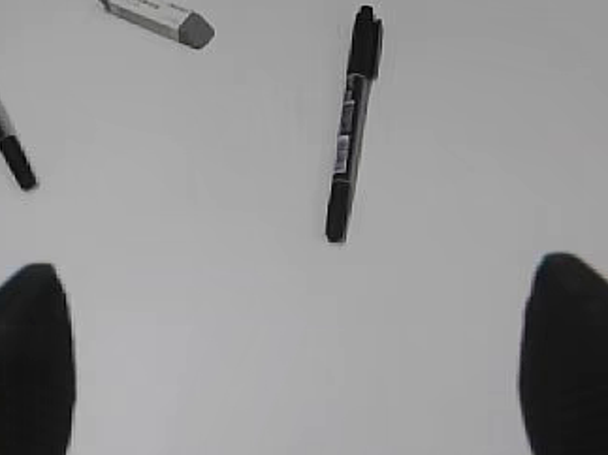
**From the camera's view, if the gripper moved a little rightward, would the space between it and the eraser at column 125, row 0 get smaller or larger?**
larger

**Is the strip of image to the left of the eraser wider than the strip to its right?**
no

